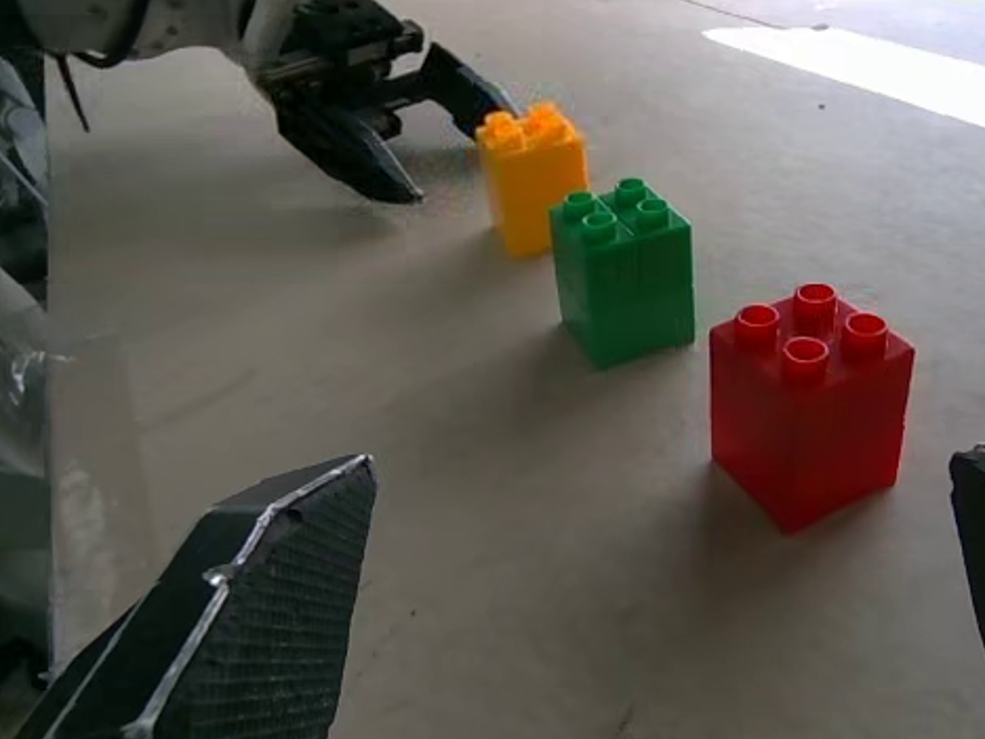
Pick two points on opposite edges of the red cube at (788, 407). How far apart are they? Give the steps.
True size ≈ 4.2 cm
Opposite edges: (710, 407), (908, 407)
Apparent size = 908 - 710 = 198 px
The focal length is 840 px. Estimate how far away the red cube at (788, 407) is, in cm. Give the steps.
Depth = focal length * true size / apparent size = 840 * 4.2 / 198 = 17.8 cm
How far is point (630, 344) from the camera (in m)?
0.236
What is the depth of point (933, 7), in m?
0.451
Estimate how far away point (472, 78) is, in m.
0.359
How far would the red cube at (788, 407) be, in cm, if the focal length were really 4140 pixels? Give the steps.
Depth = focal length * true size / apparent size = 4140 * 4.2 / 198 = 87.8 cm
